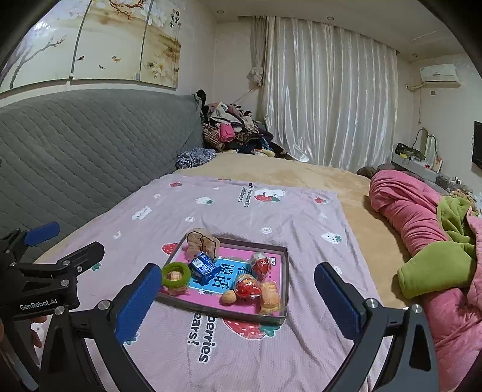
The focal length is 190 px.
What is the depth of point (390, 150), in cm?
212.0
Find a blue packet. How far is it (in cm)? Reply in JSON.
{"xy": [203, 267], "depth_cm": 43.3}
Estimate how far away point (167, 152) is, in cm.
117.9
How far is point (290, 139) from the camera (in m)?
2.281
